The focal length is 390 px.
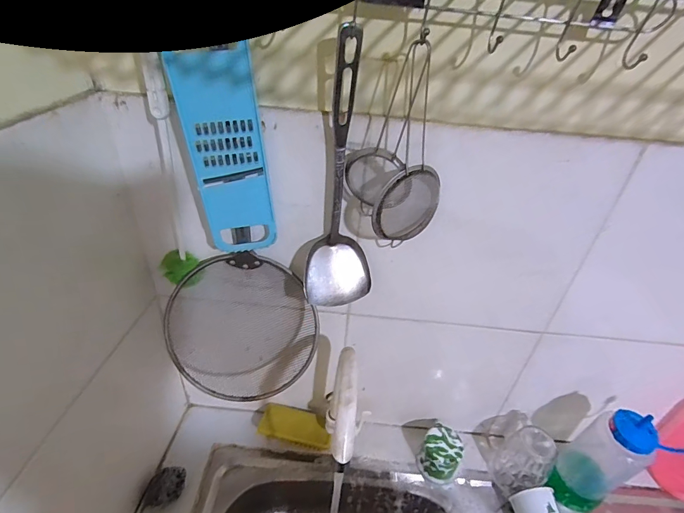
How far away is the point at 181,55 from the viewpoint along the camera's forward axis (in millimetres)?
371

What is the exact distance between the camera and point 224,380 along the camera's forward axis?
2.378ft

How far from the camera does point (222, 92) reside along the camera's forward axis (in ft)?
1.288

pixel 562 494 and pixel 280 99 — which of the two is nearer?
pixel 280 99

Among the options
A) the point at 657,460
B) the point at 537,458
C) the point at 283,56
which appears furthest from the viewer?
the point at 657,460

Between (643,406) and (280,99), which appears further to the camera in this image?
(643,406)

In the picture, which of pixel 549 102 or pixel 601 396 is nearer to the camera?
pixel 549 102

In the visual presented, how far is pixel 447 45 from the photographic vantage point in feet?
1.270

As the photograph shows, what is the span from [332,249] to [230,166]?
16.5cm

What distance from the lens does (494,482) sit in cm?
70.9

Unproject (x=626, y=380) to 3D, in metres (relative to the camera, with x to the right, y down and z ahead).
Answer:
(0.480, 0.209, 0.654)

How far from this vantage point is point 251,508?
0.688 meters

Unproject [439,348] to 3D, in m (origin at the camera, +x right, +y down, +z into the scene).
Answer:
(0.207, 0.194, 0.821)

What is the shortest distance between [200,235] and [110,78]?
0.684ft

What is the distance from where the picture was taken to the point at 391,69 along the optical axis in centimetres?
40.7

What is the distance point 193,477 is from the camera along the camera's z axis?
2.222 feet

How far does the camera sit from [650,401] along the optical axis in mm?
664

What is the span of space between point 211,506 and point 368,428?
30.3cm

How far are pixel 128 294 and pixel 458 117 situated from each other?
0.489 metres

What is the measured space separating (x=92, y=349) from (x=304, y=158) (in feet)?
1.169

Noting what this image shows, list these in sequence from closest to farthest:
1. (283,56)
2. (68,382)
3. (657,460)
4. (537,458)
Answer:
(283,56) → (68,382) → (537,458) → (657,460)

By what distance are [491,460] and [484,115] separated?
2.080 feet

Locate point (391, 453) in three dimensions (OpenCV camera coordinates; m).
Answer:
(0.095, 0.376, 0.740)
